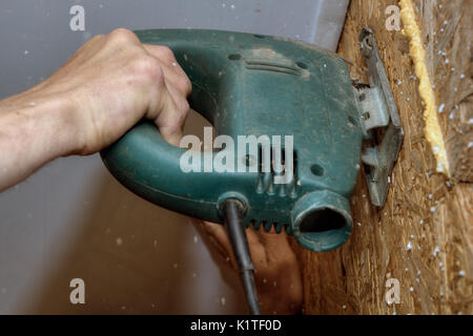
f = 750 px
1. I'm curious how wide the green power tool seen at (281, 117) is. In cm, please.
20.3
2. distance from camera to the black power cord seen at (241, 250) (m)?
0.509
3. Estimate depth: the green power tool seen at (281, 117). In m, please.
0.554
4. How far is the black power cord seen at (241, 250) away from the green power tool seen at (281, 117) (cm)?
10.8
